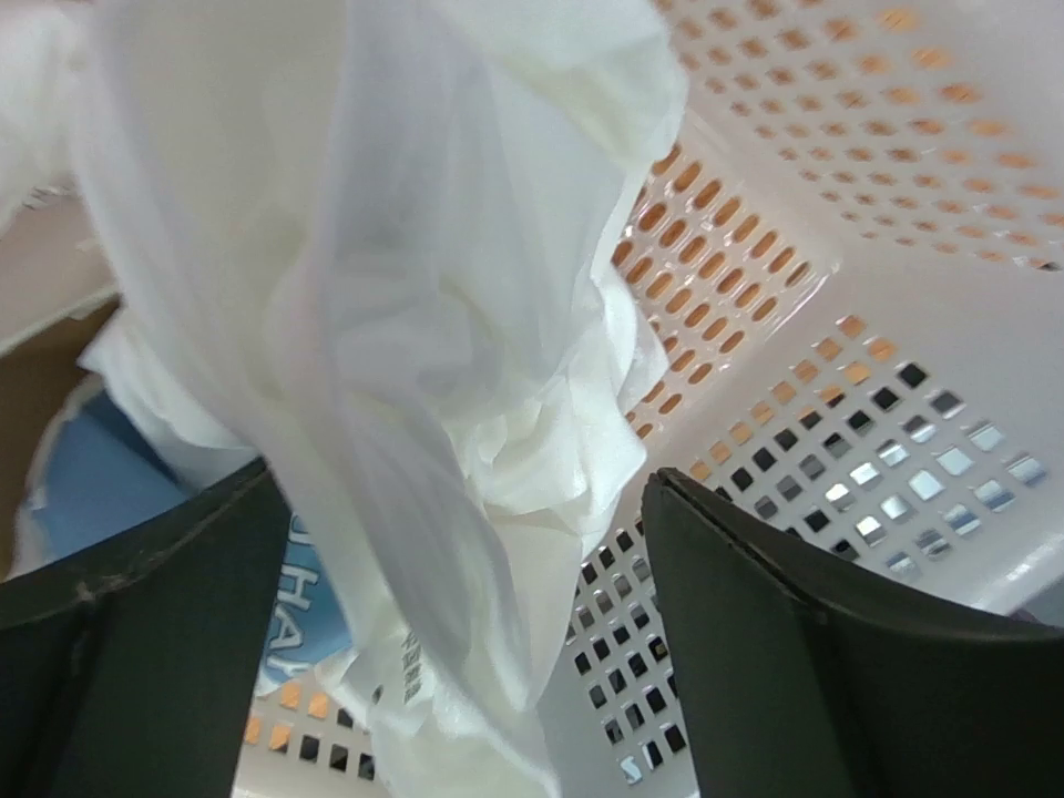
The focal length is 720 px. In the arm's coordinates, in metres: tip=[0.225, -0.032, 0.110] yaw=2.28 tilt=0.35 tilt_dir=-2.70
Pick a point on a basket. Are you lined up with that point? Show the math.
Basket: at (933, 333)
Spot straight below the gripper: (464, 478)
Error right in the image ≈ 0.148 m
Error up in the image ≈ -0.004 m
Image right, in the arm's axes = (cos(yaw), sin(yaw)) = (cos(2.28), sin(2.28)) = (-0.651, 0.759)
Image up, in the arm's axes = (-sin(yaw), cos(yaw)) = (-0.759, -0.651)
Move = error right · image right + error up · image up = 0.148 · (-0.651, 0.759) + (-0.004) · (-0.759, -0.651) = (-0.093, 0.115) m
Target = tip + move = (0.225, -0.032) + (-0.093, 0.115) = (0.132, 0.083) m
Distance to move = √((-0.093)² + 0.115²) = 0.148 m
Lined up (within 0.02 m)? 0.148 ≥ 0.02, so no
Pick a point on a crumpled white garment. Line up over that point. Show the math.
Crumpled white garment: at (433, 333)
Spot straight below the gripper: (464, 478)
Error right in the image ≈ -0.005 m
Error up in the image ≈ 0.037 m
Image right, in the arm's axes = (cos(yaw), sin(yaw)) = (cos(2.28), sin(2.28)) = (-0.651, 0.759)
Image up, in the arm's axes = (-sin(yaw), cos(yaw)) = (-0.759, -0.651)
Move = error right · image right + error up · image up = -0.005 · (-0.651, 0.759) + 0.037 · (-0.759, -0.651) = (-0.025, -0.028) m
Target = tip + move = (0.225, -0.032) + (-0.025, -0.028) = (0.200, -0.060) m
Distance to move = √((-0.025)² + (-0.028)²) = 0.038 m
Lined up before the move (within 0.02 m)? 0.038 ≥ 0.02, so no
